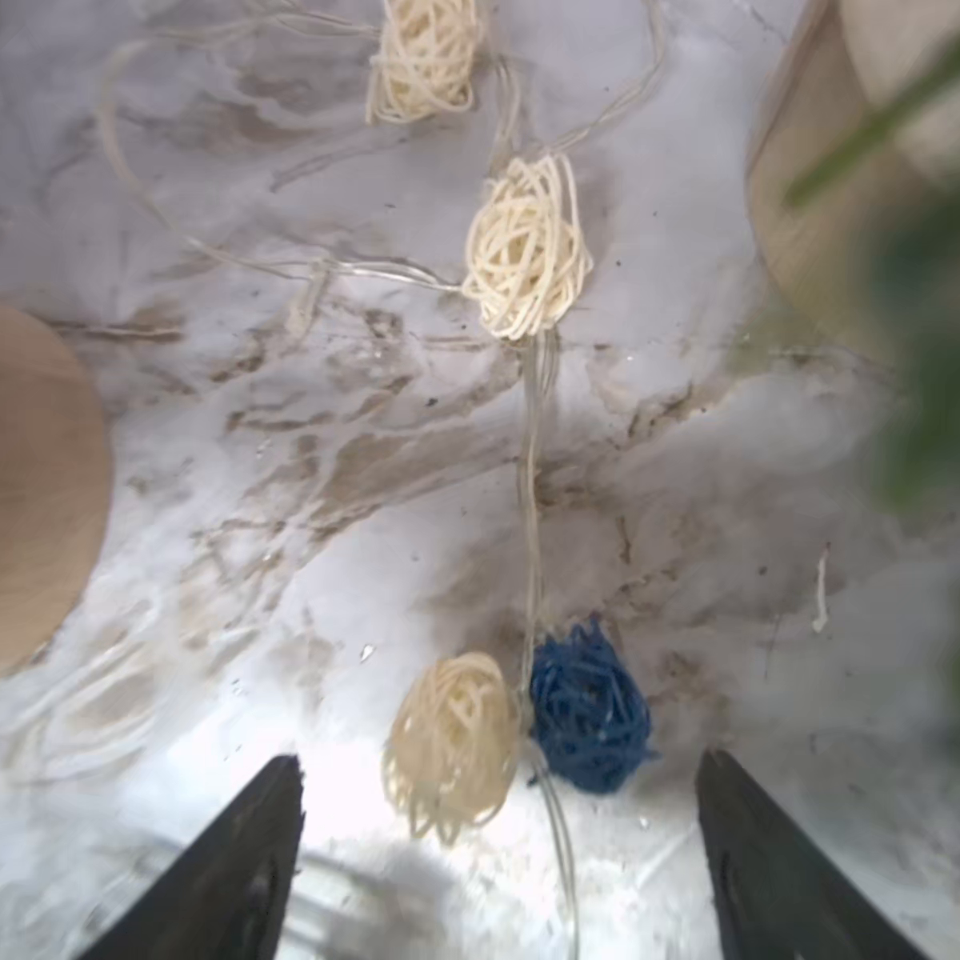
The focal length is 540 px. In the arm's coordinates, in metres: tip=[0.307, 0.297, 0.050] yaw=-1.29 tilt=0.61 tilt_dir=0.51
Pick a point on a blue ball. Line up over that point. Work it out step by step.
Blue ball: at (586, 716)
Where the gripper would land: (518, 744)
Offset right in the picture ≈ 0.014 m
Offset up in the picture ≈ 0.006 m
Picture right, in the arm's axes = (cos(yaw), sin(yaw)) = (cos(-1.29), sin(-1.29)) = (0.277, -0.961)
Picture up, in the arm's axes = (-sin(yaw), cos(yaw)) = (0.961, 0.277)
Move = offset right · picture right + offset up · picture up = 0.014 · (0.277, -0.961) + 0.006 · (0.961, 0.277) = (0.010, -0.012) m
Target = tip + move = (0.307, 0.297) + (0.010, -0.012) = (0.317, 0.285) m
Distance to move = √(0.010² + (-0.012)²) = 0.016 m
Lined up before the move (within 0.02 m)? 0.016 < 0.02, so yes
